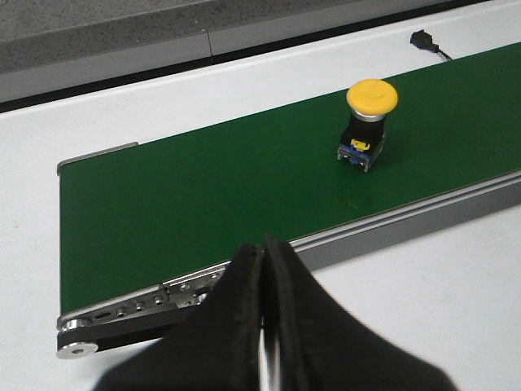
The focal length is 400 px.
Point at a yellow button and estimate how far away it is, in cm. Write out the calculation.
Position in the image: (371, 97)
Edge pixels: (347, 97), (397, 97)
Size in the image = 397 - 347 = 50 px
Physical size ≈ 3.5 cm
Depth = focal length * physical size / size in the image = 400 * 3.5 / 50 = 28.0 cm
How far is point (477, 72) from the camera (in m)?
0.42
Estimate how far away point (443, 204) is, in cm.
34.4
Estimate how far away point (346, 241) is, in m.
0.35
